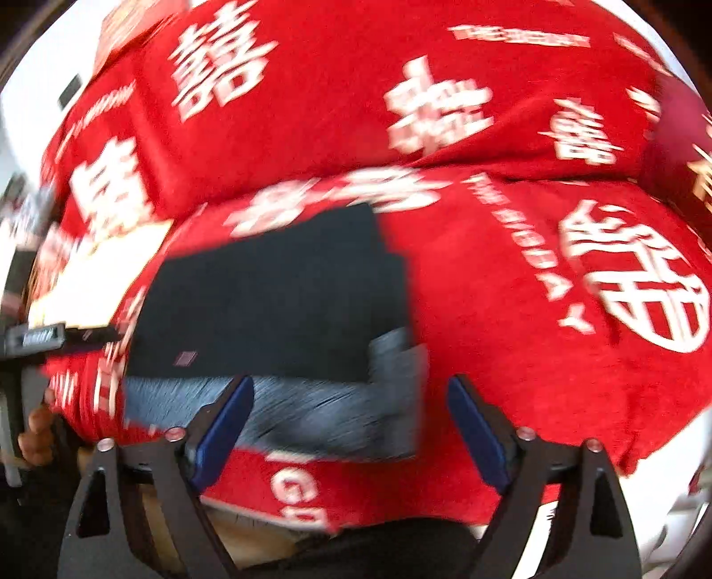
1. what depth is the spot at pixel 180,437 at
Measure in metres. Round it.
It's 0.07m away.
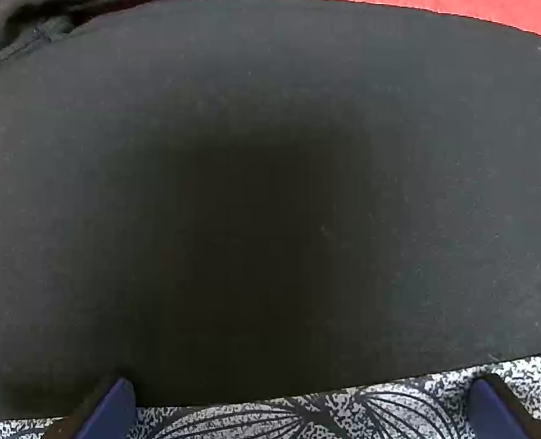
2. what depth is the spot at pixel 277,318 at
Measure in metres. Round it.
It's 0.12m away.
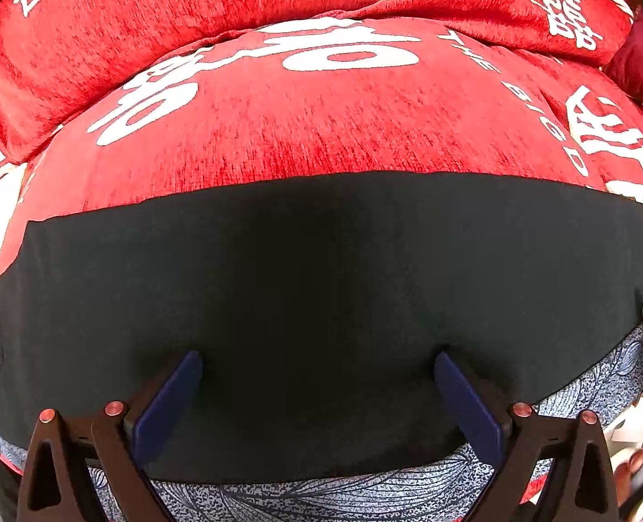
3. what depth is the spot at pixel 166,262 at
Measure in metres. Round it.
It's 0.12m away.
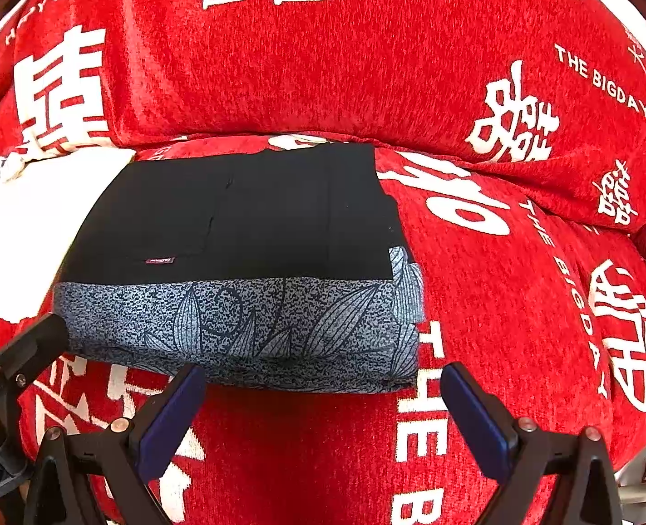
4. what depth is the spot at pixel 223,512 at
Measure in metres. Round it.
It's 0.12m away.
